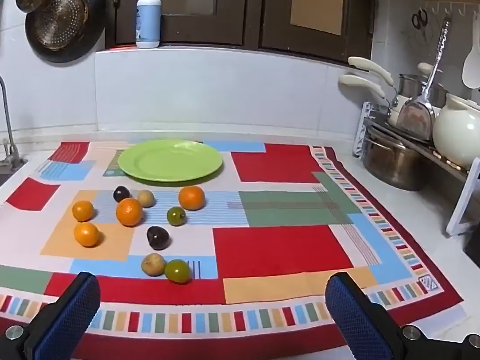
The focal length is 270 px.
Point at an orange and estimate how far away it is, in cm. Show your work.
Location: (129, 210)
Edges: (129, 198), (129, 226)
Apparent span = 226 - 198 = 28 px
Physical span ~ 4.0 cm
Distance = focal length * physical span / apparent span = 270 * 4.0 / 28 = 38.6 cm
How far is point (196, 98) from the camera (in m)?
0.64
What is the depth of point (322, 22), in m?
0.62
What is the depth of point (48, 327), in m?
0.07
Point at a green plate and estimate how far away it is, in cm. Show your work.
Location: (154, 160)
Edges: (118, 160), (222, 160)
Apparent span = 222 - 118 = 104 px
Physical span ~ 22.0 cm
Distance = focal length * physical span / apparent span = 270 * 22.0 / 104 = 57.1 cm
